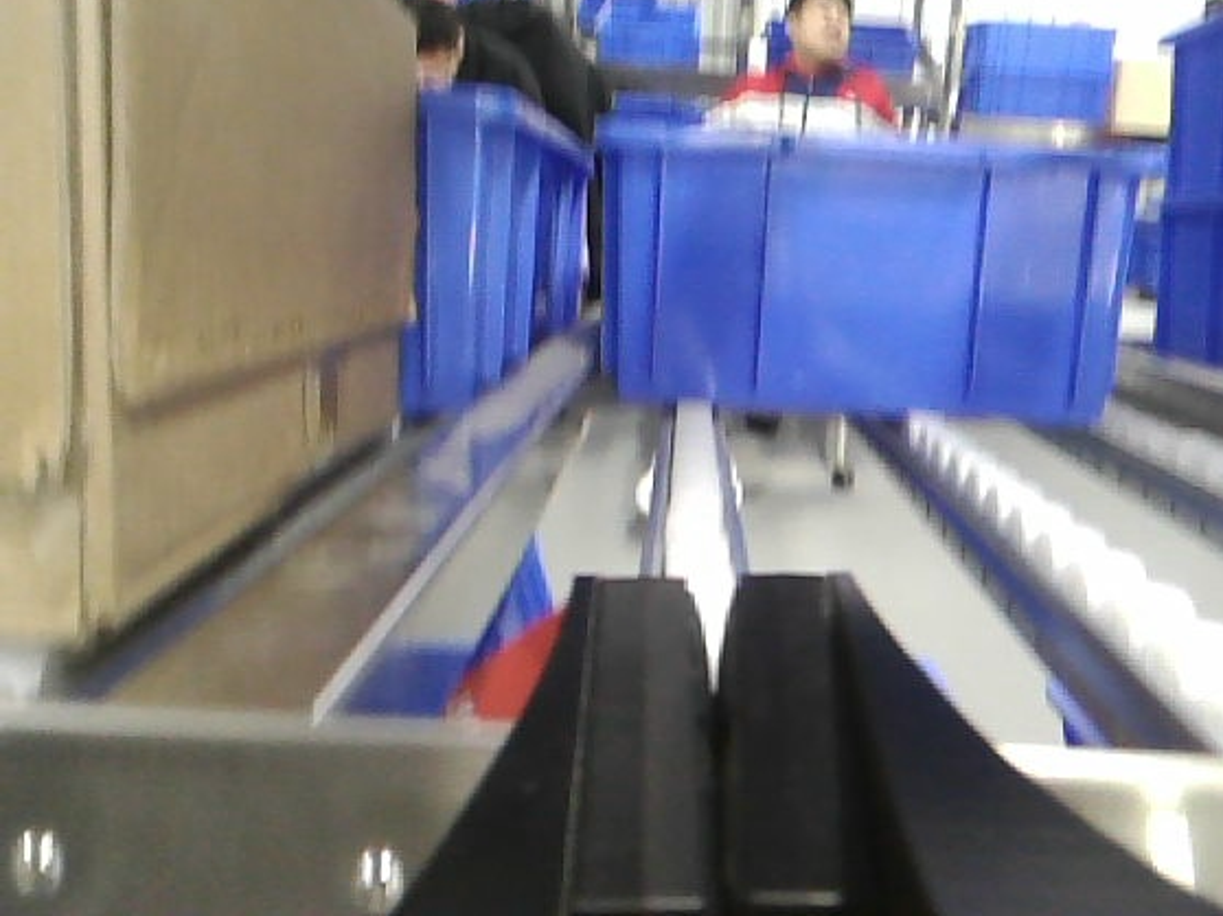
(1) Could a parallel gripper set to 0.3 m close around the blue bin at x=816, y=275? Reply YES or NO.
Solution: YES
